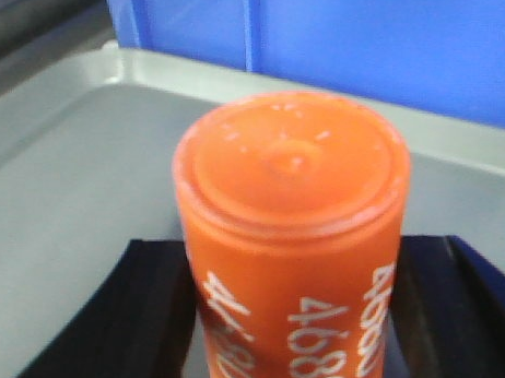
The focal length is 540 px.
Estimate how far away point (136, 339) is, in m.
0.077
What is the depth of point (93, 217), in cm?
20.8
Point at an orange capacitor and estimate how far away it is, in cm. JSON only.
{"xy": [293, 178], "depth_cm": 9.0}
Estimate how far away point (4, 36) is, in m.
0.315
